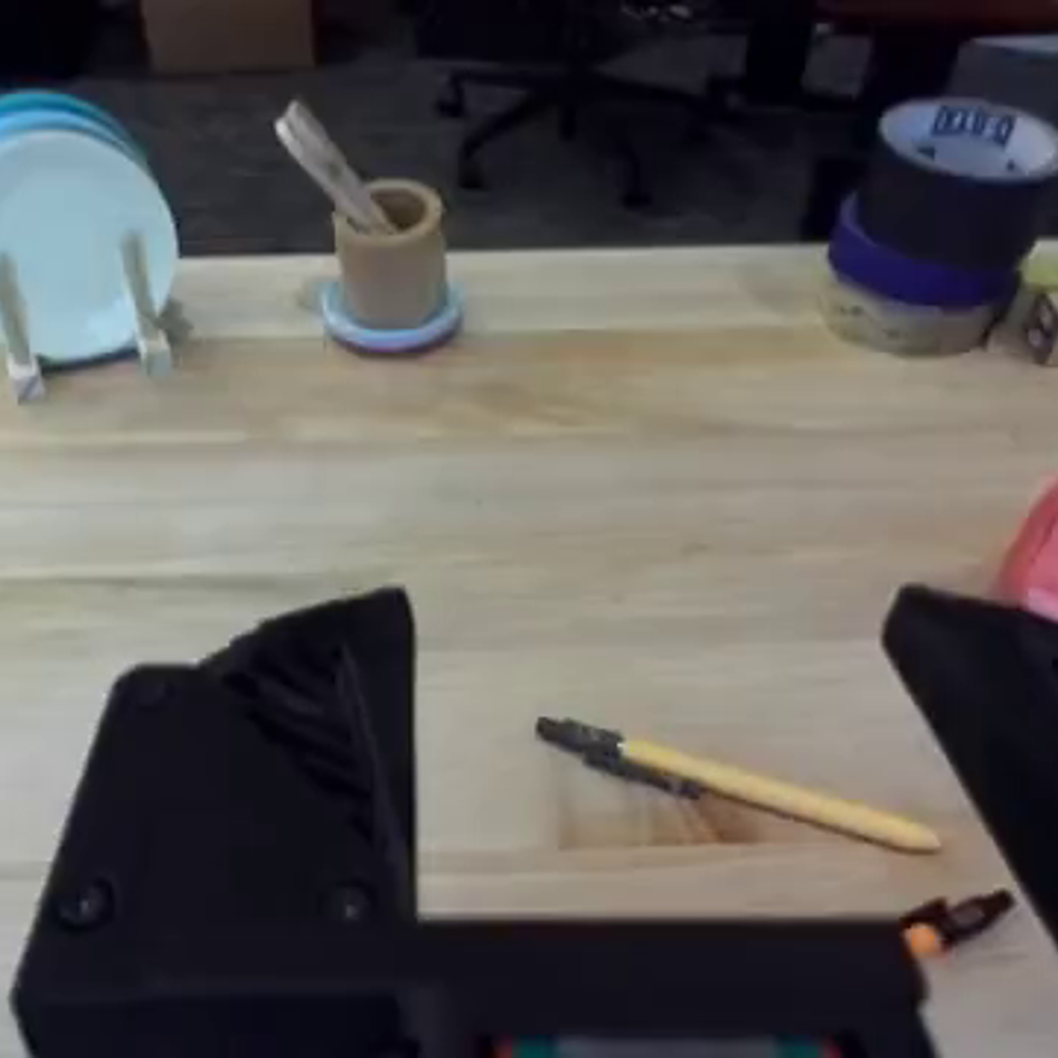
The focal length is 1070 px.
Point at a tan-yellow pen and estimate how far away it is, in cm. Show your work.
Position in the image: (742, 786)
Opposite edges: (537, 732), (938, 847)
Size in the image = √((938 − 537)² + (847 − 732)²) = 417 px
Real size ≈ 14.5 cm
Distance = focal length × real size ÷ size in the image = 1070 × 14.5 ÷ 417 = 37.2 cm
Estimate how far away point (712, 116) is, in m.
2.799
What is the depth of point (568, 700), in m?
0.427
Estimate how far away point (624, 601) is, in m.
0.463
